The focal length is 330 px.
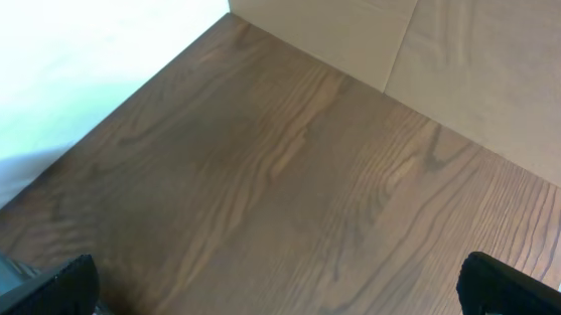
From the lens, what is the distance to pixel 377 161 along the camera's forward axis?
585 millimetres

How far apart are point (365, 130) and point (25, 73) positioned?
1.838 feet

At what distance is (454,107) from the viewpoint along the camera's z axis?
0.56m

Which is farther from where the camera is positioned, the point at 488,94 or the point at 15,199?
the point at 15,199

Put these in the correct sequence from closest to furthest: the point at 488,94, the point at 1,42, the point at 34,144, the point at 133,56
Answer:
the point at 1,42 < the point at 488,94 < the point at 34,144 < the point at 133,56

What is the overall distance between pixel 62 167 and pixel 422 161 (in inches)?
25.98

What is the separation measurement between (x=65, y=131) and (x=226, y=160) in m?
0.30

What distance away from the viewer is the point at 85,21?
1.699 feet

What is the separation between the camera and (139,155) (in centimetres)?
61.1

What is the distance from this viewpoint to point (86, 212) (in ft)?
1.85

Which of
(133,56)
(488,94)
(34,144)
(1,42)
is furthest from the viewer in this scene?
(133,56)

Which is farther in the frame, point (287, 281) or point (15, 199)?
point (15, 199)

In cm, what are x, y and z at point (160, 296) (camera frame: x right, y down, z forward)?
(-18.4, 21.4, 49.7)

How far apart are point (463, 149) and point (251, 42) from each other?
48.6cm

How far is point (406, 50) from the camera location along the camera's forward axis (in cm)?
54.2

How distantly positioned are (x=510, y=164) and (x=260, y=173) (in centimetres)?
44.2

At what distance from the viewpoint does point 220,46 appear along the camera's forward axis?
0.73 metres

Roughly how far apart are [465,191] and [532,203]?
0.353 feet

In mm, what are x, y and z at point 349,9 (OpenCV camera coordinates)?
(117, -250, 554)

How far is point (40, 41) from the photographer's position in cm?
48.1

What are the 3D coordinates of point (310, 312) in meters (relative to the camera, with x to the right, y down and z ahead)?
(0.045, 0.230, 0.479)

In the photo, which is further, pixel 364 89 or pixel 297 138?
pixel 364 89

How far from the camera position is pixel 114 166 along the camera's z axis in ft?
1.98
